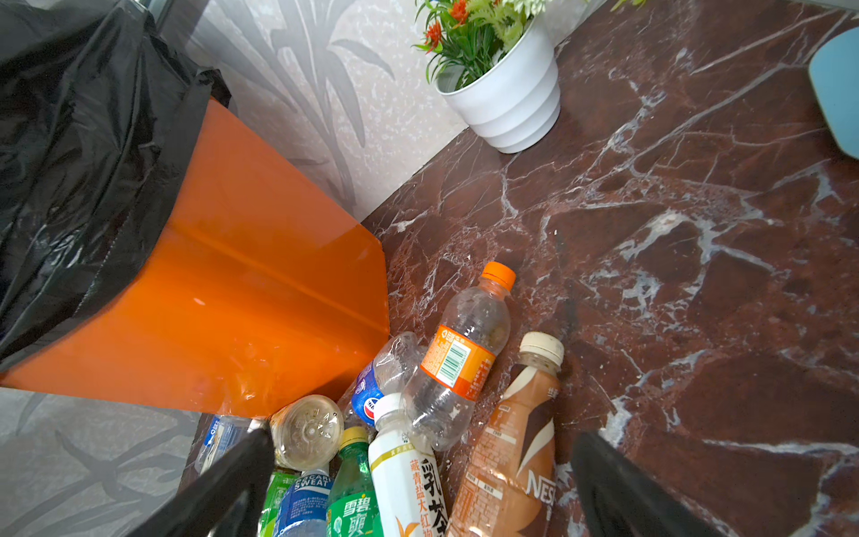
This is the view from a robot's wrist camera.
Input: Out of the brown bottle located at (505, 498) and the white bottle located at (413, 511), which is farther from where the gripper's fingertips are?
Output: the white bottle
Input: Would the green Sprite bottle located at (353, 508) need to be moved right to sit directly in line with the unmoving gripper?
Output: yes
